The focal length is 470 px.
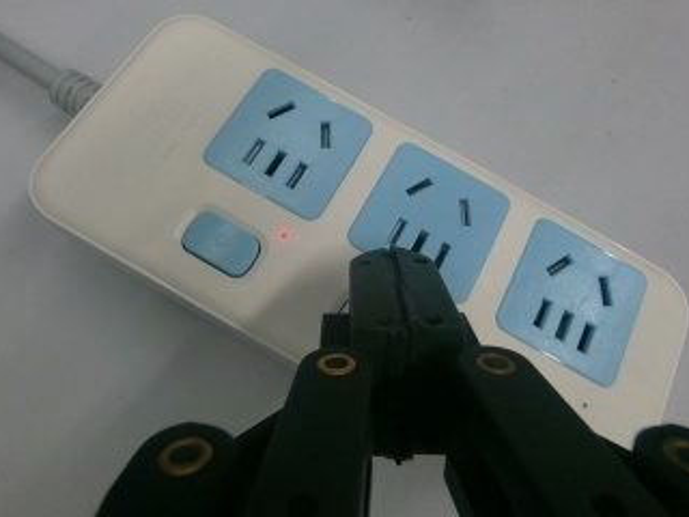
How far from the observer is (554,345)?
0.117 meters

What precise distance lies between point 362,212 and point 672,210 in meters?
0.122

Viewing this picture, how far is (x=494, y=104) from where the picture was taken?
170 mm

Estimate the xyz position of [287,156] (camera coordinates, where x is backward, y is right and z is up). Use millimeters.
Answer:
(-122, -15, 27)

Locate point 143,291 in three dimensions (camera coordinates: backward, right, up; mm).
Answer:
(-136, -59, -10)

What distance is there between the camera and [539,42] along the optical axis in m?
0.180

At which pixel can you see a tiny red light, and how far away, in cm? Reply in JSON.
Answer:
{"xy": [285, 233], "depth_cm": 11.7}

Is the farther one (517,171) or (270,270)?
(517,171)

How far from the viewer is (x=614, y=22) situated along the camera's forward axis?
188mm

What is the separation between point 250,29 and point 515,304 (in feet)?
0.428

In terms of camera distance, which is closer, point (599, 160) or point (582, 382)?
point (582, 382)

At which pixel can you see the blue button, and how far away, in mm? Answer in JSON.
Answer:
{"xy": [220, 244], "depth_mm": 114}

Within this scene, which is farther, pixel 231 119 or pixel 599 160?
pixel 599 160

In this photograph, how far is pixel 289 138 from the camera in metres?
0.124

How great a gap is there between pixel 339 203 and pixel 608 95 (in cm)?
12.6

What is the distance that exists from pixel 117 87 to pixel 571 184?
0.147 m

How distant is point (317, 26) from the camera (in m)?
0.170

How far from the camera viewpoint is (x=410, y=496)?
0.128 m

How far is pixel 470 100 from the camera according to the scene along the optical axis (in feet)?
0.555
